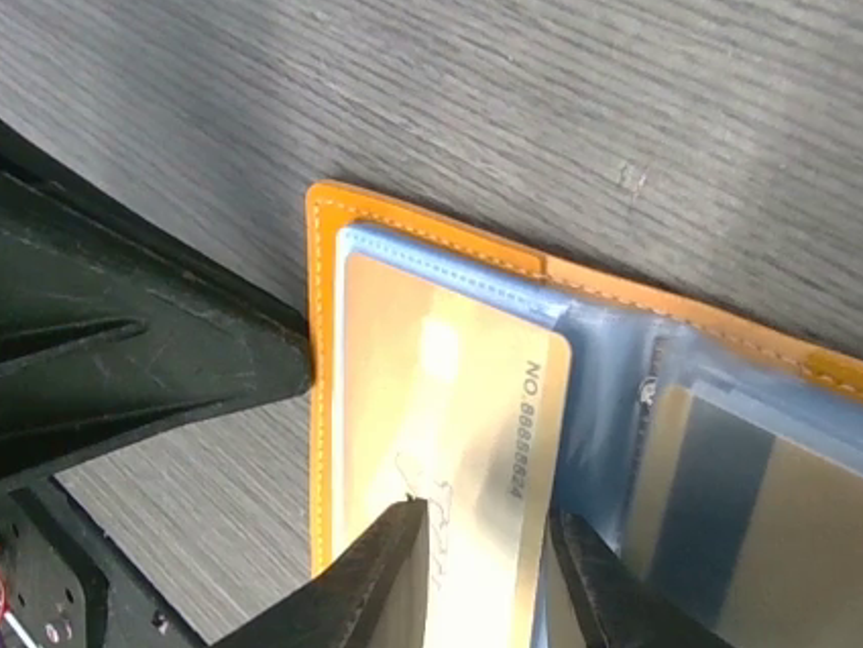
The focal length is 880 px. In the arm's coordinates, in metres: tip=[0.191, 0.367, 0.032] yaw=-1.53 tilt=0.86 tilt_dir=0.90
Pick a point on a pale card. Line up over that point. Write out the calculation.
Pale card: pixel (452, 414)
Where the gripper would land: (502, 514)
Offset right in the image ≈ -0.011 m
Offset up in the image ≈ 0.015 m
Image right, in the arm's axes = (cos(yaw), sin(yaw)) = (cos(-1.53), sin(-1.53)) = (0.041, -0.999)
Image up, in the arm's axes = (-sin(yaw), cos(yaw)) = (0.999, 0.041)
Move = offset right * image right + offset up * image up = -0.011 * (0.041, -0.999) + 0.015 * (0.999, 0.041) = (0.015, 0.012) m
Goal = tip + move = (0.191, 0.367) + (0.015, 0.012) = (0.206, 0.379) m
Distance to move = sqrt(0.015^2 + 0.012^2) = 0.019 m
Lined up to begin with (within 0.02 m)? 0.019 < 0.02, so yes
